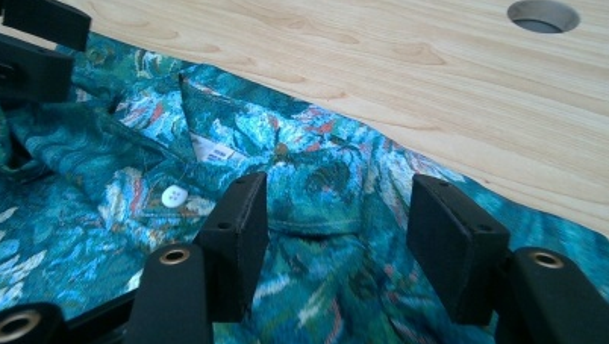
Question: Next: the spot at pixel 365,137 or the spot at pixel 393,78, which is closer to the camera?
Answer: I'd say the spot at pixel 365,137.

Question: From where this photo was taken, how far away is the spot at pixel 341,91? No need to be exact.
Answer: Approximately 0.23 metres.

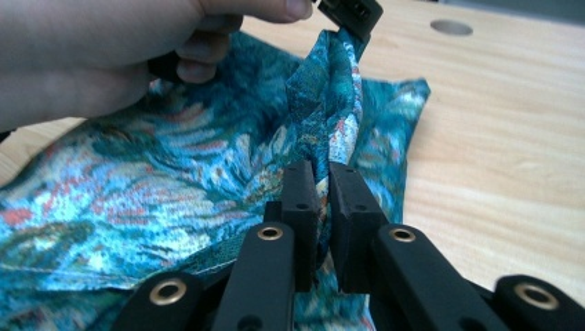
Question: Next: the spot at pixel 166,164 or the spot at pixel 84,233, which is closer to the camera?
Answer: I'd say the spot at pixel 84,233.

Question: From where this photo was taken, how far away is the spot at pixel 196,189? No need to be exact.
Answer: Approximately 0.15 metres.

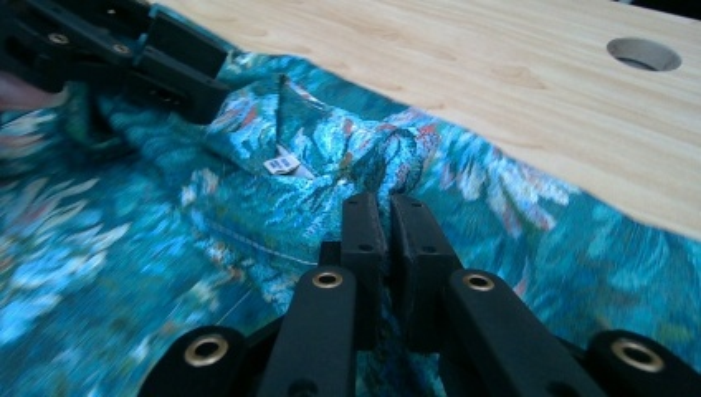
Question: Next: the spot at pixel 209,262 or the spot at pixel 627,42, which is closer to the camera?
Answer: I'd say the spot at pixel 209,262.

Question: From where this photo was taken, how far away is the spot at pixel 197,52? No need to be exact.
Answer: Approximately 0.20 metres.

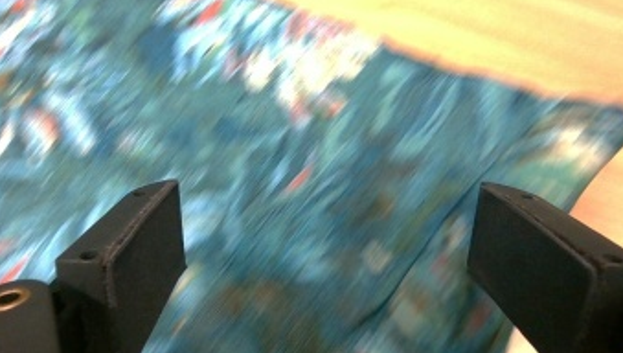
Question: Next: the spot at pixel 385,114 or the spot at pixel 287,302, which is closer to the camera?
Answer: I'd say the spot at pixel 287,302.

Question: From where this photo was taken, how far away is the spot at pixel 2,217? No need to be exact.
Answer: Approximately 0.13 metres.

